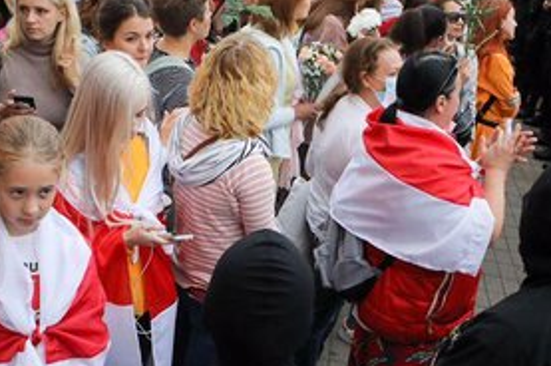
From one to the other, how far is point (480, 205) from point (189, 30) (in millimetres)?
2060

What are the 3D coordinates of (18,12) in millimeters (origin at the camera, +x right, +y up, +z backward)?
(-1323, 872, -4416)

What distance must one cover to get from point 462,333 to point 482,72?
4.73m

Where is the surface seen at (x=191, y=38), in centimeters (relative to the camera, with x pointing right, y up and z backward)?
(-48, 82, -496)

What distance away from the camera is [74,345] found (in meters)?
3.05

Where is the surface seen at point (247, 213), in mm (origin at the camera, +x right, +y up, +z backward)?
(-124, -137, -3738)

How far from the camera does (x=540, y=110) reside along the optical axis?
1137cm

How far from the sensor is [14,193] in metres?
2.88

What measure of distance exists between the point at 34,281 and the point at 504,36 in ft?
17.4

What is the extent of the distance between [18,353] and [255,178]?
130 centimetres

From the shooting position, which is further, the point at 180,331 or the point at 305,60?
the point at 305,60

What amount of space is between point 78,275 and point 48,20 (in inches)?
72.6

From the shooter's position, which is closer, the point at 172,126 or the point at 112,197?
the point at 112,197

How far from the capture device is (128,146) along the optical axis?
3.59 meters

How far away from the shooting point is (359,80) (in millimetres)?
4604

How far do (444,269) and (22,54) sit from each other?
2.42 m

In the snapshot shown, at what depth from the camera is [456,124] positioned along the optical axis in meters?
6.18

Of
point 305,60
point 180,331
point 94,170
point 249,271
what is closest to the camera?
point 249,271

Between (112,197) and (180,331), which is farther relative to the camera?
(180,331)

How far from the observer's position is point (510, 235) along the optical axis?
8107mm

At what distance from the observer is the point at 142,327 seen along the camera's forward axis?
12.7 feet

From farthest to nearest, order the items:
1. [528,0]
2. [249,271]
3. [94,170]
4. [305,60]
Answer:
[528,0], [305,60], [94,170], [249,271]

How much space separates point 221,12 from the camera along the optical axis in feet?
23.4
